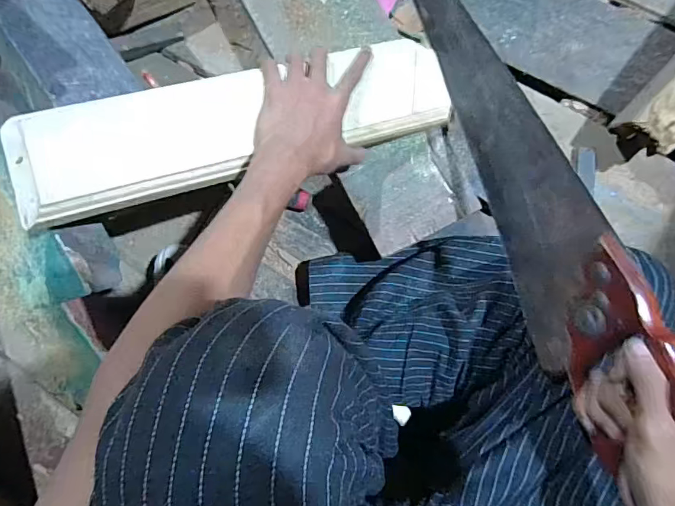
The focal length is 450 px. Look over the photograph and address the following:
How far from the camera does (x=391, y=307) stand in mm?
541

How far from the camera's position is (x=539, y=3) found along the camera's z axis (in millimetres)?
608

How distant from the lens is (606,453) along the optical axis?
1.136 feet

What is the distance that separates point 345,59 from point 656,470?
0.44m

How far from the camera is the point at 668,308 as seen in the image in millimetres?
439

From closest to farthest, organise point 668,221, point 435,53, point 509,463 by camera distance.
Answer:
point 509,463 → point 435,53 → point 668,221

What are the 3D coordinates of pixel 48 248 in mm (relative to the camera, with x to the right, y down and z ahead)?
(-286, -4, 440)

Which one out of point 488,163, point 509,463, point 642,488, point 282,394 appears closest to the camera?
point 282,394

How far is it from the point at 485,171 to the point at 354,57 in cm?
18.3

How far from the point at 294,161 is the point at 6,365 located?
1.872 feet

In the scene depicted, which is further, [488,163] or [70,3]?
[70,3]

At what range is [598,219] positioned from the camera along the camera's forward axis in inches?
14.26

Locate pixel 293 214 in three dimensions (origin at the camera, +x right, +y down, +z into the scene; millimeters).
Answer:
(-62, -53, 626)

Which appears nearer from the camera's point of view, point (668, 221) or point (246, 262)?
point (246, 262)

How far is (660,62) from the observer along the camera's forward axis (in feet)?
1.88

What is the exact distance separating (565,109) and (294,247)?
40.6 centimetres

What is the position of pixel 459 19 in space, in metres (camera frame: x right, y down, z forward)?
(0.129, -0.247, 0.473)

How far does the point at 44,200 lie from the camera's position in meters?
0.39

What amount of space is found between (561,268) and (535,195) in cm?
6.9

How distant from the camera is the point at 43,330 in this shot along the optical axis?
58.8cm

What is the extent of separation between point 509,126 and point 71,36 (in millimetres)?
488

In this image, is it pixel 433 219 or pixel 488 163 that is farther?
pixel 433 219

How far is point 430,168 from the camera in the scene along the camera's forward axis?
0.52 metres
